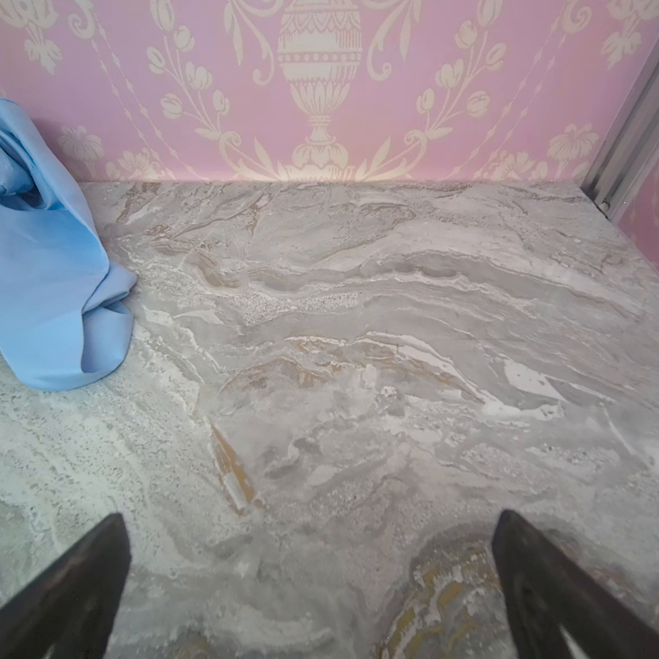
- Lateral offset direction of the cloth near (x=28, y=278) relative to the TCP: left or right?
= left
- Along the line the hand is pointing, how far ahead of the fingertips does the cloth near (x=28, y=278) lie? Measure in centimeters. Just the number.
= 19.7
